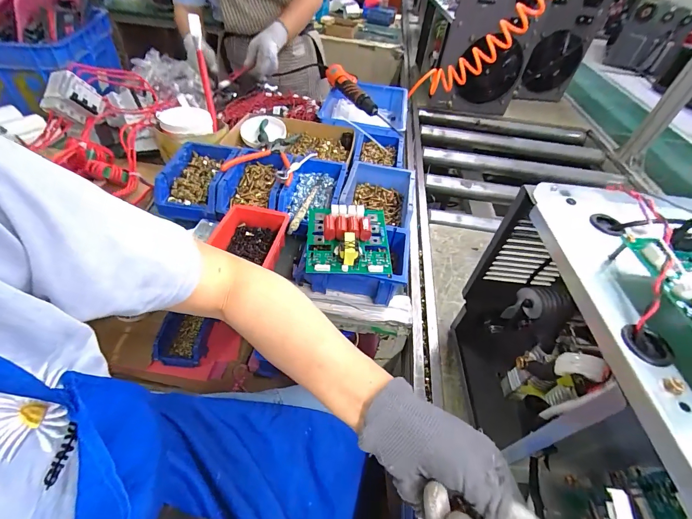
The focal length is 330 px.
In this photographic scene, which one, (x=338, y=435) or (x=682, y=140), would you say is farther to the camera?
(x=682, y=140)

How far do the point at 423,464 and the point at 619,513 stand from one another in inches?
4.35

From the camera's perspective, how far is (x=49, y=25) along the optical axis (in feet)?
2.480

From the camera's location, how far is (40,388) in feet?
0.532

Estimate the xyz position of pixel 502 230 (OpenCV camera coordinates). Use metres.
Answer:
(0.180, -0.033, 0.375)

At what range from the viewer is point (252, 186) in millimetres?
612

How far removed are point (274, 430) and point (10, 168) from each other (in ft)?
1.416

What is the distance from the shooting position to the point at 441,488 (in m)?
0.227

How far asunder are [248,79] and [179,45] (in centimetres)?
100.0

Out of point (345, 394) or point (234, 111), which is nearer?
point (345, 394)

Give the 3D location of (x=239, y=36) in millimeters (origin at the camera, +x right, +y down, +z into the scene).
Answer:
(-318, -666, 971)

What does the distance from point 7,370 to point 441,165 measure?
37.93 inches

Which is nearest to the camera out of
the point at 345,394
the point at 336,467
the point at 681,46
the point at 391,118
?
the point at 345,394

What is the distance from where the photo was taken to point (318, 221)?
48.5cm

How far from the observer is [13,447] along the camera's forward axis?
0.164 m

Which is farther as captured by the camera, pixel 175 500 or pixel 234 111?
pixel 234 111

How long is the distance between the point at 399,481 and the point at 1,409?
24.8cm

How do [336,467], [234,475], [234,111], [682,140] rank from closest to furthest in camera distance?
[234,475]
[336,467]
[234,111]
[682,140]

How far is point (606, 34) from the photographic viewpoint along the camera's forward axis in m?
1.822

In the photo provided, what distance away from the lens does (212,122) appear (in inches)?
26.18

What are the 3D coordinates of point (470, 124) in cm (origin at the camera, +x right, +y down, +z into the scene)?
(43.4, -47.0, 113.2)

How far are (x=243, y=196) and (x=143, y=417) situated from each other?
1.330 feet

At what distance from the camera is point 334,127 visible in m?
0.740
